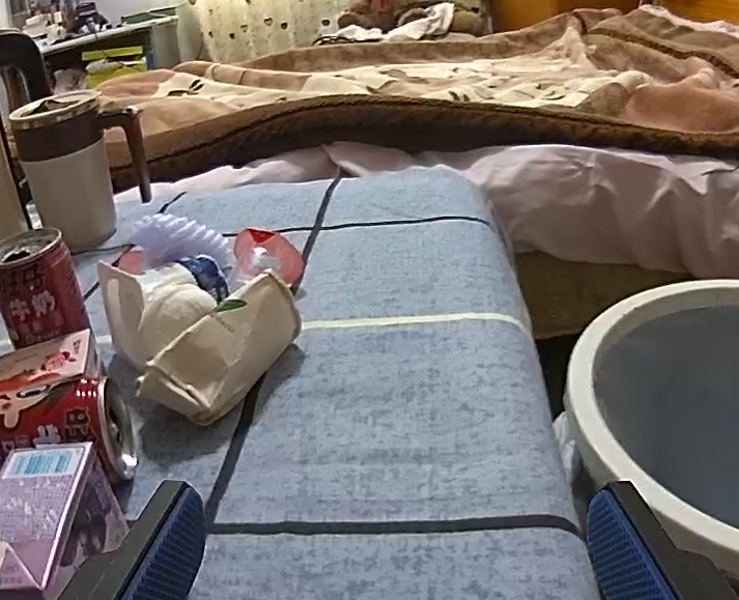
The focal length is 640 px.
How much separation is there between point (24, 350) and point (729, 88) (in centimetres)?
130.1

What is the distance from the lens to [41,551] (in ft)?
0.544

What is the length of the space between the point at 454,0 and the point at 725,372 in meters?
2.675

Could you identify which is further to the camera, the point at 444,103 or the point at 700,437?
the point at 444,103

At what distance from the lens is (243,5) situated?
260.9 centimetres

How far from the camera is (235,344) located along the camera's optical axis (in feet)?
0.987

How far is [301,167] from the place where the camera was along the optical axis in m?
0.771

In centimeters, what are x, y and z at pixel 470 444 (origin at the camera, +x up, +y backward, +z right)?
(-6.3, -27.1, 4.4)

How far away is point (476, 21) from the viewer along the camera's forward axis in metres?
2.547

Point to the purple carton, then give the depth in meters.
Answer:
[39, 515], 0.179 meters

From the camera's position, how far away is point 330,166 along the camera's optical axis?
77.8 cm

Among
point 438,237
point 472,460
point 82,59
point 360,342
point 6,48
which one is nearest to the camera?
point 472,460

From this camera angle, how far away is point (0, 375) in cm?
30.2

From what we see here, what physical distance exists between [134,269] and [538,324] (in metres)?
0.570

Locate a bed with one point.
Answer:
(552, 100)

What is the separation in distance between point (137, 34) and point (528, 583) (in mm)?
2670

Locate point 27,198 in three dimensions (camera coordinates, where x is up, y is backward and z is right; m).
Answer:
(0.107, -0.581, -0.349)

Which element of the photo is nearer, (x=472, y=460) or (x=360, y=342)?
(x=472, y=460)

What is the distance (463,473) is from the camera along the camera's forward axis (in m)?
0.256
